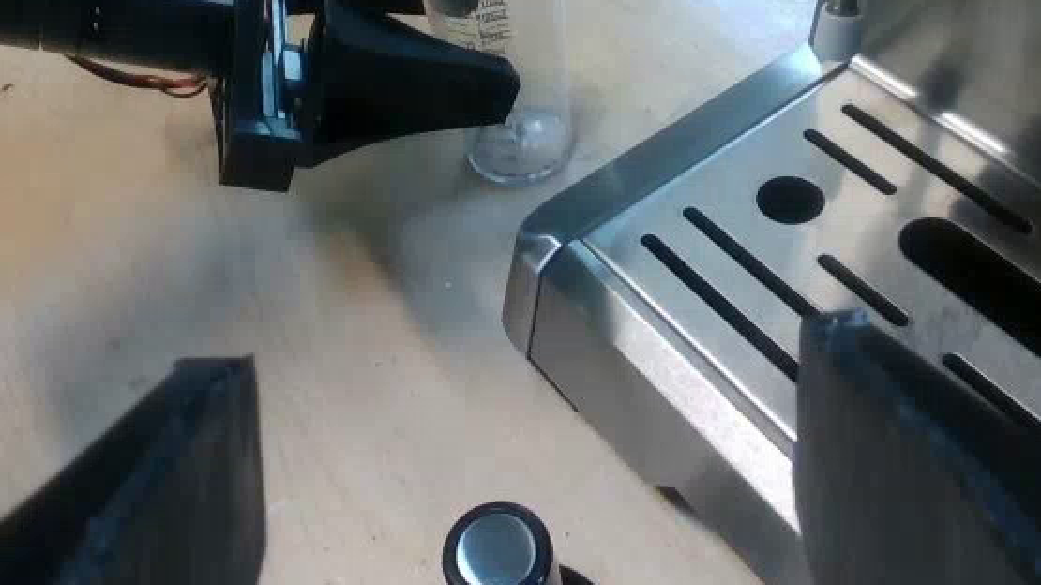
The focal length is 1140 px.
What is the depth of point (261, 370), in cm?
38.6
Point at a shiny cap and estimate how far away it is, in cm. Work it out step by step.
Location: (499, 554)
Opposite edges: (443, 546), (552, 546)
Size in pixels = 552 - 443 = 109 px
Actual size ≈ 2.4 cm
Depth = focal length × actual size / size in pixels = 1140 × 2.4 / 109 = 25.1 cm
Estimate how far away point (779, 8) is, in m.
0.48
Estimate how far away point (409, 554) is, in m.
0.33
